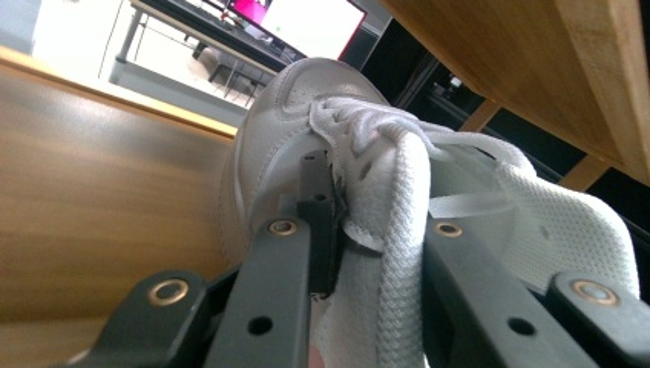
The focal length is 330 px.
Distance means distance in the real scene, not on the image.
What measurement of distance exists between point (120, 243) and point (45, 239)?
0.03 m

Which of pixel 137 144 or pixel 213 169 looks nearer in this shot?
pixel 137 144

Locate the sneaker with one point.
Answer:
(307, 115)

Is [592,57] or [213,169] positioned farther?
[213,169]

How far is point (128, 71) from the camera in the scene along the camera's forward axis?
1503 mm

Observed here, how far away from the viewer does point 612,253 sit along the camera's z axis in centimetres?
8.0

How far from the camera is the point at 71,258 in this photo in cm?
13.7

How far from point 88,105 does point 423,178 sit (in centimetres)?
24.0

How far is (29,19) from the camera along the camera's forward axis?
1.22 meters

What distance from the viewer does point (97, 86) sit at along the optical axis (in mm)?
244

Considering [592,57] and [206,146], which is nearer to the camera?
[592,57]

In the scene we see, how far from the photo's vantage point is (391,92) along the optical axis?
151.0 cm

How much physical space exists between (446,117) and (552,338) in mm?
1448

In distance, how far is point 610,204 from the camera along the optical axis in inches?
38.54

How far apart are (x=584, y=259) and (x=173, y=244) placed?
0.17 m

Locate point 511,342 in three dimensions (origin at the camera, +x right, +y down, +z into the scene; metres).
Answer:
(0.027, 0.023, 0.048)

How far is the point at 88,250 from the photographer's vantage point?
144 millimetres

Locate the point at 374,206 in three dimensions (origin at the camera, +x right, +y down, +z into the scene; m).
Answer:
(0.013, 0.006, 0.088)
